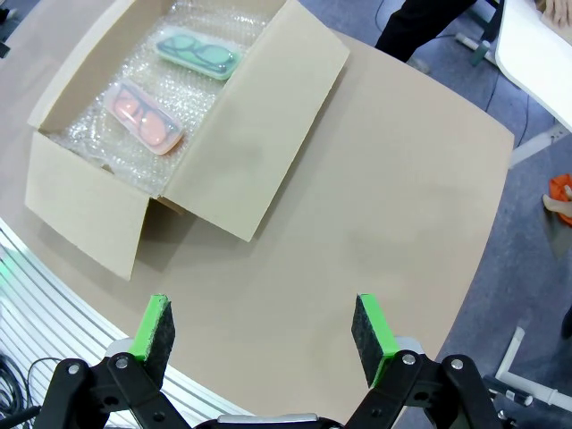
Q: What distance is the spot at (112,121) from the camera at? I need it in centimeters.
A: 46.6
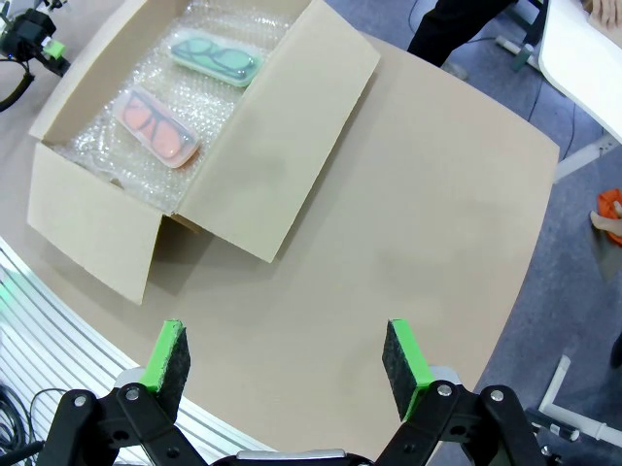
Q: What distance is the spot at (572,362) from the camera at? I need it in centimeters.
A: 122.2
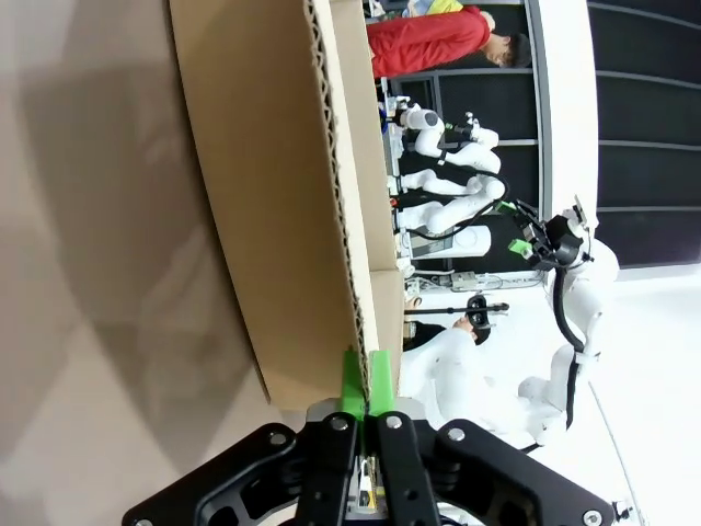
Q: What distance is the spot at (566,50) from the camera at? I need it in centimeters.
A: 330.7
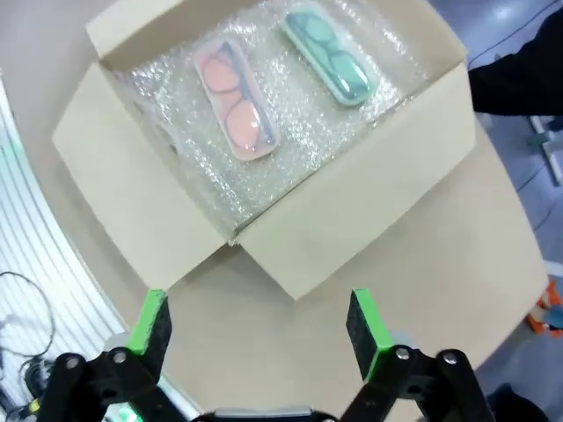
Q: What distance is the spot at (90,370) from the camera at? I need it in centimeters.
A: 8.1
